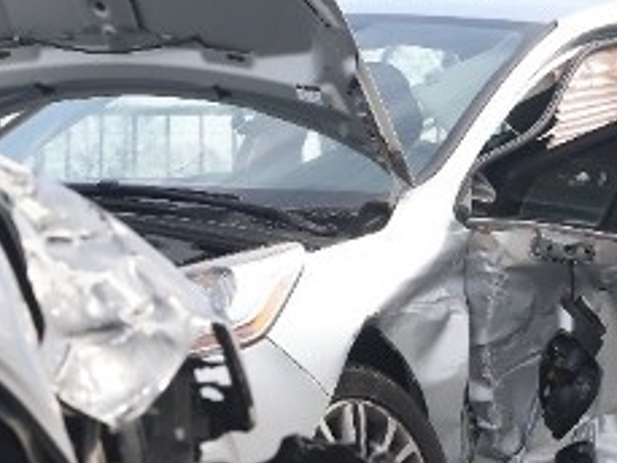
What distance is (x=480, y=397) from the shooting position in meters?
8.70

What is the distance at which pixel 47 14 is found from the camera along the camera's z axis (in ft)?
25.6

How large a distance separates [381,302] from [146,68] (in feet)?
3.08

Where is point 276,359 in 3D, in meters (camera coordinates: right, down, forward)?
(-0.08, 0.31, 7.49)

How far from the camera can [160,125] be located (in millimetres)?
8943

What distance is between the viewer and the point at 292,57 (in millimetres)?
7721

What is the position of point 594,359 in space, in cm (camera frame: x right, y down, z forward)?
(82, 37, 882)

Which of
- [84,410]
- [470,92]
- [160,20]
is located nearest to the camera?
[84,410]

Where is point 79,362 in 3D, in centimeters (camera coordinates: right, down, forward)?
(-32, 18, 435)

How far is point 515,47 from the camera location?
9.33m

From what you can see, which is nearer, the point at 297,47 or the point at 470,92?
the point at 297,47

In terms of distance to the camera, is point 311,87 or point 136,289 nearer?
point 136,289

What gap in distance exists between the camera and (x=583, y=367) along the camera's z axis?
8.82 meters

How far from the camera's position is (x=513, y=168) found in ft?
29.5

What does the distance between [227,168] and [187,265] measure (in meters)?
1.19

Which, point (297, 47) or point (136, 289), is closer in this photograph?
point (136, 289)

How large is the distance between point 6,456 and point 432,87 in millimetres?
5096

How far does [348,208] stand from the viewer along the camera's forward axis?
852 cm

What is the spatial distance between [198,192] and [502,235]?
856 millimetres

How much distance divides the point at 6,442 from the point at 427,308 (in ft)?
14.0

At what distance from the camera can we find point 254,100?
7.81m

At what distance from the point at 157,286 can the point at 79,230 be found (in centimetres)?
15

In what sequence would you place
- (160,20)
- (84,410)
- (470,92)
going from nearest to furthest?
1. (84,410)
2. (160,20)
3. (470,92)
